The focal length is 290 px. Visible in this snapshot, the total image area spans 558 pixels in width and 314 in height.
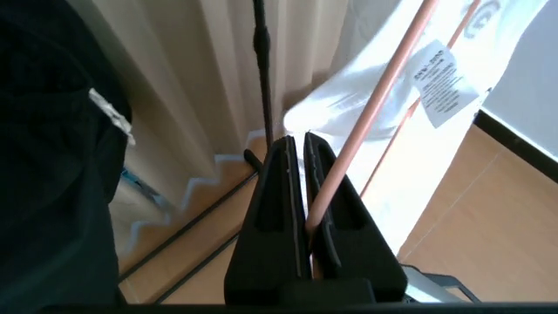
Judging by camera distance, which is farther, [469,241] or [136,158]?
[469,241]

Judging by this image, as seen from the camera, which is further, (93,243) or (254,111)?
(254,111)

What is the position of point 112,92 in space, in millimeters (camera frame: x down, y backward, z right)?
(-108, -473, -274)

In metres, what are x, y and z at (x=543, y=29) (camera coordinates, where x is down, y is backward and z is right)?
(-0.441, -0.967, 0.921)

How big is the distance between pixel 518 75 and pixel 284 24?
0.974m

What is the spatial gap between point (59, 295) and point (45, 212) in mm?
121

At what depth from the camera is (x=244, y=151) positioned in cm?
131.7

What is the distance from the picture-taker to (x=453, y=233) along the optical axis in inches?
46.16

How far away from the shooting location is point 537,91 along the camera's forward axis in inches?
42.75

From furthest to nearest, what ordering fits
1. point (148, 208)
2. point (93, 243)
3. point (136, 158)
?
point (148, 208)
point (136, 158)
point (93, 243)

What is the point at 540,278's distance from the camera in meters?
1.081

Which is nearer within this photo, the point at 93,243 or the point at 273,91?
the point at 93,243

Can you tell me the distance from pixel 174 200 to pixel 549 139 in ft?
5.128

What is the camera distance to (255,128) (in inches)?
50.59

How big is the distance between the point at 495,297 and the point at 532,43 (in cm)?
94.7

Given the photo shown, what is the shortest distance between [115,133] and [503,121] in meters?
1.518

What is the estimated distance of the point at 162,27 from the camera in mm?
608

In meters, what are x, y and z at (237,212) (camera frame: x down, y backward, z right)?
(0.235, -1.220, -0.163)

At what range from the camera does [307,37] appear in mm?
930

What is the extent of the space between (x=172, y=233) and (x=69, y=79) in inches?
37.63

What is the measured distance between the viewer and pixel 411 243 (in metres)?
1.154

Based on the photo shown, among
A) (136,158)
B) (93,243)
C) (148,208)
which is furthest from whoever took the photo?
(148,208)

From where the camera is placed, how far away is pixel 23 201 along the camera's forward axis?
0.287 meters
